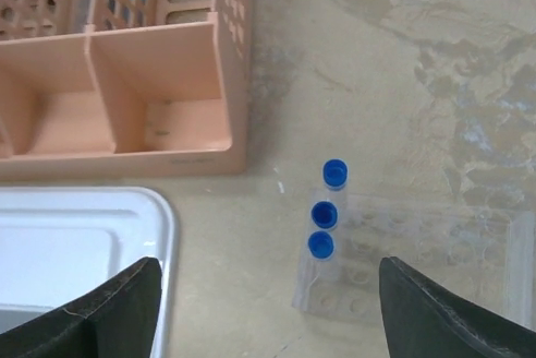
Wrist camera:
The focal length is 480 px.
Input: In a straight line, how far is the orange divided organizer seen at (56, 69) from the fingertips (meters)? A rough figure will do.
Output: Approximately 0.26 meters
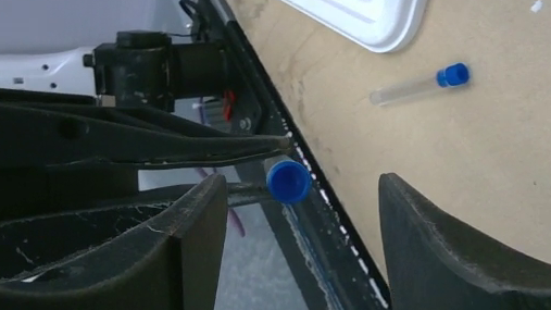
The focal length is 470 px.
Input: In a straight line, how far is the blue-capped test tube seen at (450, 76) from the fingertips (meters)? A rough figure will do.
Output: Approximately 0.17 meters
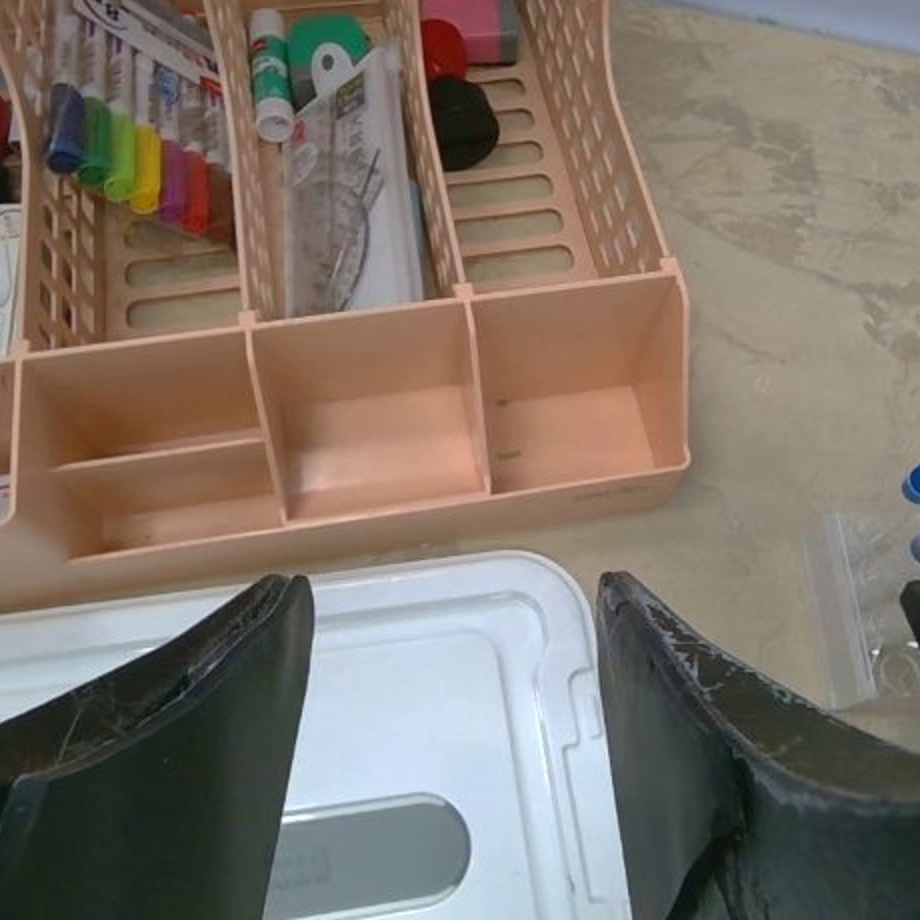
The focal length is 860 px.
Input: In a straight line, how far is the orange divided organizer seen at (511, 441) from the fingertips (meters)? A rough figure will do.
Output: Approximately 0.24 meters
